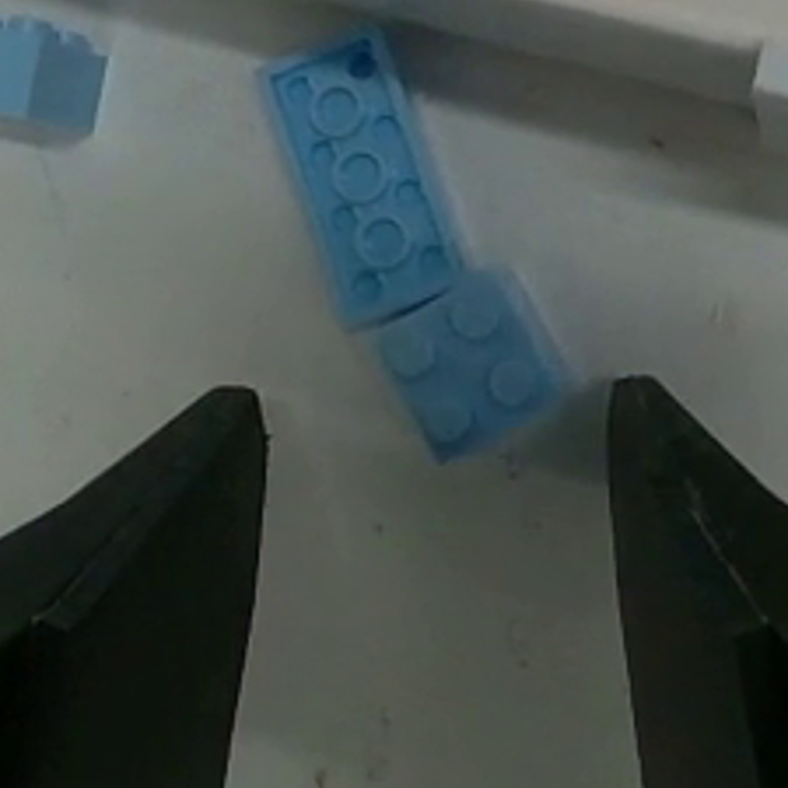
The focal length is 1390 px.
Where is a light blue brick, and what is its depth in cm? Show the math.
Pixel: (471, 362)
Edges: (408, 403), (542, 326)
Size in pixels = √((542 − 408)² + (403 − 326)²) = 155 px
Real size ≈ 1.7 cm
Distance from the camera = focal length × real size ÷ size in pixels = 1390 × 1.7 ÷ 155 = 15.2 cm
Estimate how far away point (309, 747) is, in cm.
16.0
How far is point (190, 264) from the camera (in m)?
0.165
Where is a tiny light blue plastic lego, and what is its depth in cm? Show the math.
Pixel: (355, 152)
Edges: (322, 52), (410, 306)
Size in pixels = √((410 − 322)² + (306 − 52)²) = 269 px
Real size ≈ 3.1 cm
Distance from the camera = focal length × real size ÷ size in pixels = 1390 × 3.1 ÷ 269 = 16.0 cm
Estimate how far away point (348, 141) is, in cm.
15.9
